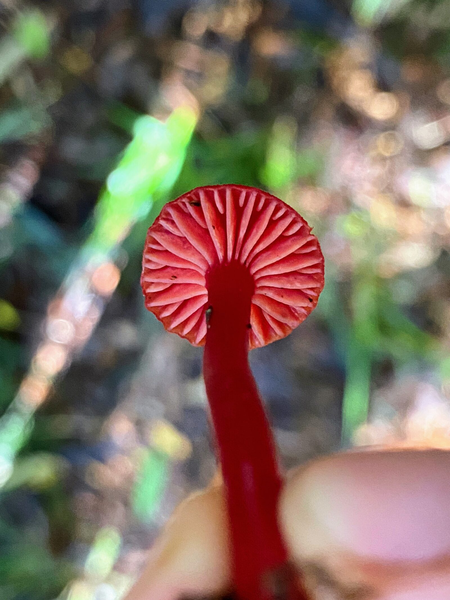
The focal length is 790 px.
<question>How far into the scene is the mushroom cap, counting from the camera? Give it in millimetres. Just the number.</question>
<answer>97</answer>
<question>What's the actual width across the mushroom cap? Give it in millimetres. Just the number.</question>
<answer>22</answer>
